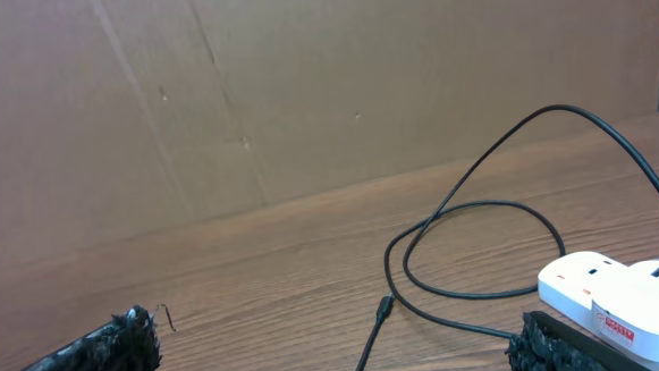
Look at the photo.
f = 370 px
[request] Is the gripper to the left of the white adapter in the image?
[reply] Yep.
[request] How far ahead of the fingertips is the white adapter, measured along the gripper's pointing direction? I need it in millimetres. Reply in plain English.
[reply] Approximately 101 mm.
